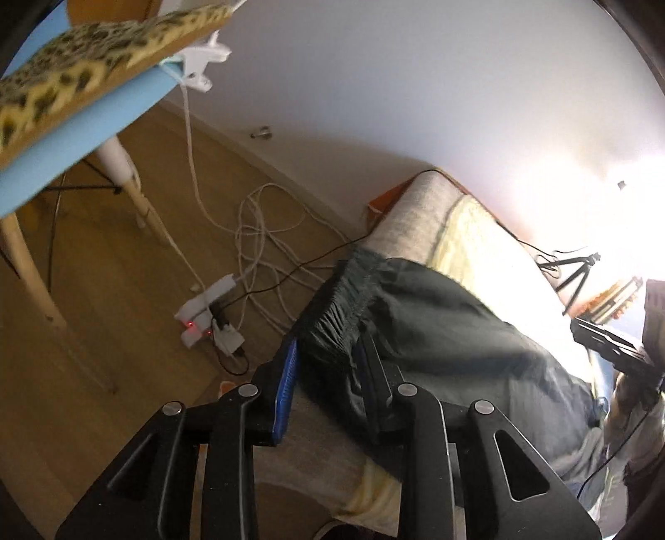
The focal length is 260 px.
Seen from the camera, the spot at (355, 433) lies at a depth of 4.7 in.
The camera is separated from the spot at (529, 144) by 15.1 in.
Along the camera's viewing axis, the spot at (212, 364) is 16.5 in out.
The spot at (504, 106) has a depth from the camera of 14.5 in.
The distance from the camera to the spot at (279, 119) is 24.9 in.
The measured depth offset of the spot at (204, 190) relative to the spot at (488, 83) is 10.5 in.
